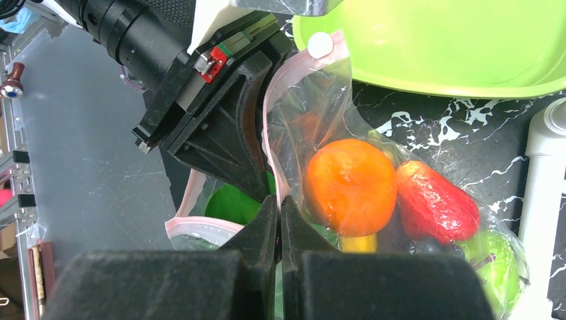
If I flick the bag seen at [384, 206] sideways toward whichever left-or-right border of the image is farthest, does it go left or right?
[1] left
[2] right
1
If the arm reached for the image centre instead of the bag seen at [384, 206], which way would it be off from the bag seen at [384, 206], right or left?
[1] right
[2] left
2
